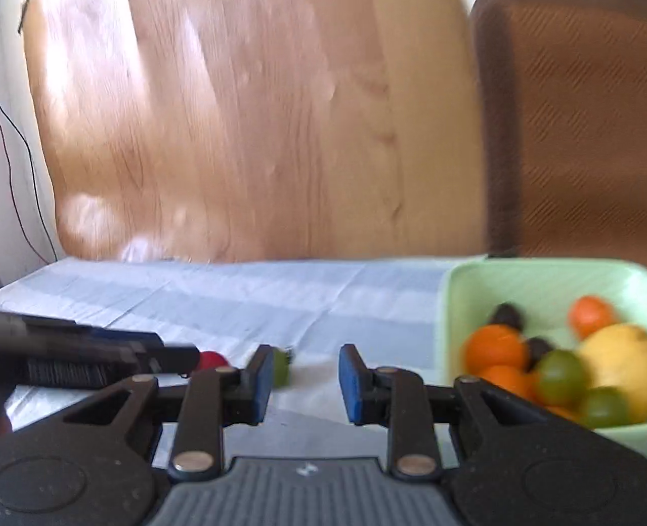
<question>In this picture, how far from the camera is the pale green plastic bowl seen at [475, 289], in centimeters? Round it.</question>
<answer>27 centimeters</answer>
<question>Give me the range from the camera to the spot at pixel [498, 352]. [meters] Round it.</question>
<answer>0.20 meters</answer>
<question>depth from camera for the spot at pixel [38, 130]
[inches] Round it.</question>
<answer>23 inches</answer>
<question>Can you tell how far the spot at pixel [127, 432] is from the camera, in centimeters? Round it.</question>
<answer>6 centimeters</answer>
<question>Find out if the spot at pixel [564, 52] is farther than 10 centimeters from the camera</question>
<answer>Yes</answer>
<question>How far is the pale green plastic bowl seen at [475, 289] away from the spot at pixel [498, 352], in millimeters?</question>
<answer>77 millimeters</answer>
